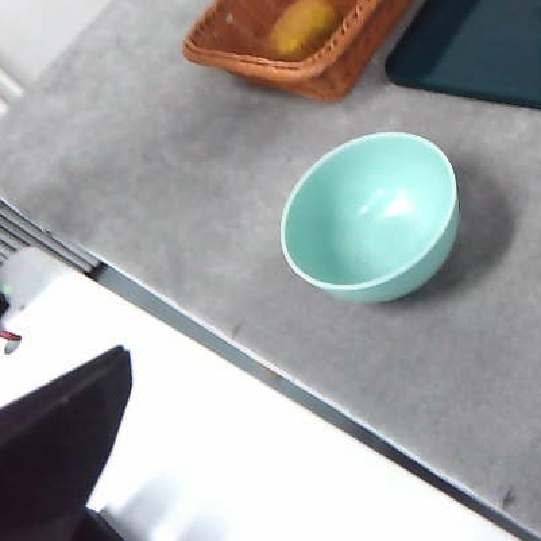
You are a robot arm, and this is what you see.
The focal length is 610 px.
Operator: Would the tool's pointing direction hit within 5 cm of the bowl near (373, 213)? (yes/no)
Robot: No.
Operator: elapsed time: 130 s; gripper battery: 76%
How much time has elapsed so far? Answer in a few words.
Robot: 130 seconds
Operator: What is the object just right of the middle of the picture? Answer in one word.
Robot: Bowl
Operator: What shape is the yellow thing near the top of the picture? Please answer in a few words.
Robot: Rounded, roughly oval
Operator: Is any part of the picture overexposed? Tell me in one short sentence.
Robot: Yes, the white area at the lower left looks washed out.
